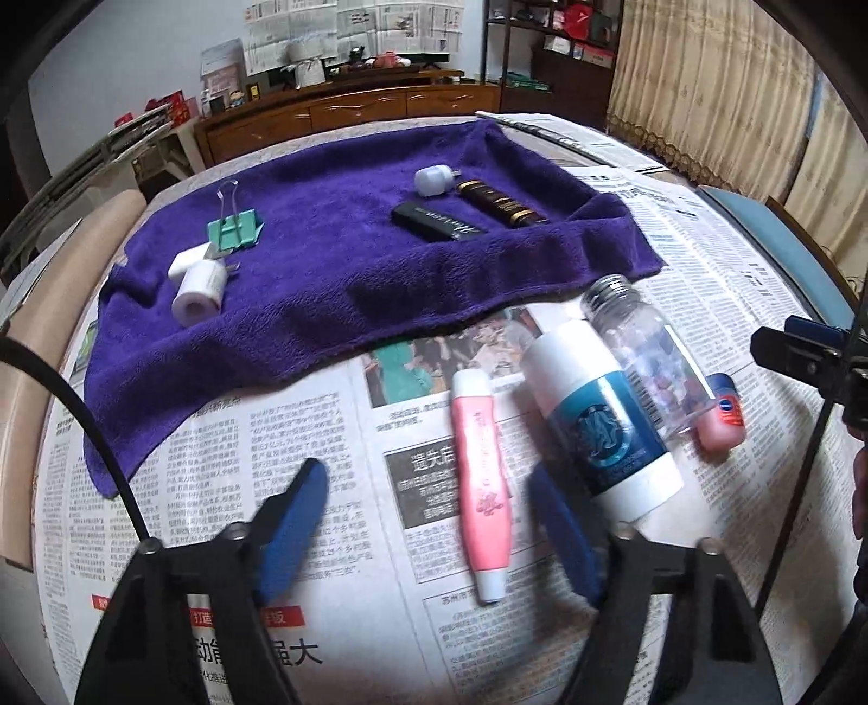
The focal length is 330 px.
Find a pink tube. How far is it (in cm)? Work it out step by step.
Pixel: (482, 478)
Edges: (458, 488), (507, 483)
Size in pixels = √((507 - 458)² + (488 - 483)²) = 49 px
Real size ≈ 1.7 cm
Depth = focal length · real size / size in pixels = 330 · 1.7 / 49 = 11.4 cm
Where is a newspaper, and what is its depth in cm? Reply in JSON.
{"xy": [282, 467], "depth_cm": 12.2}
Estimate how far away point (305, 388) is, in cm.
14.2
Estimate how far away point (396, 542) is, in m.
0.108
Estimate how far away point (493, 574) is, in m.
0.095
